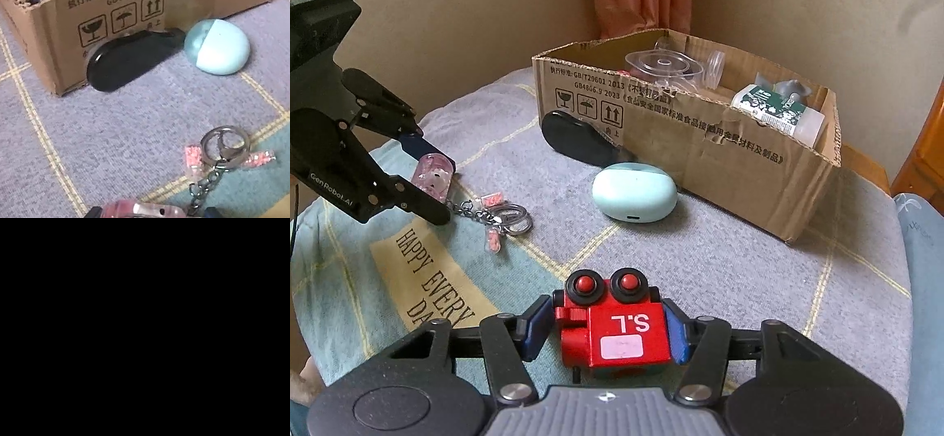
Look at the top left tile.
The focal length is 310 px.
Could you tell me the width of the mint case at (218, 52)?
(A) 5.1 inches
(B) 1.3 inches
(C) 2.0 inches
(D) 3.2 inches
C
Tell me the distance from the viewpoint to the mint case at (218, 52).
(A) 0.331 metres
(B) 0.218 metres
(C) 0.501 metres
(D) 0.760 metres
B
